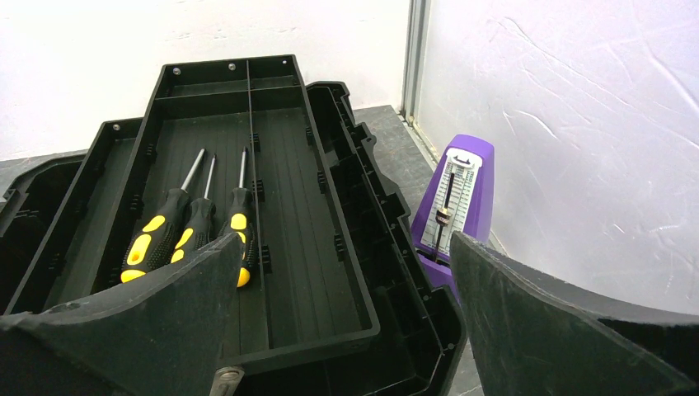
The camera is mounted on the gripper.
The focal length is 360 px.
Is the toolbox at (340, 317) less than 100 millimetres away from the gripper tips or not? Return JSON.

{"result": true}

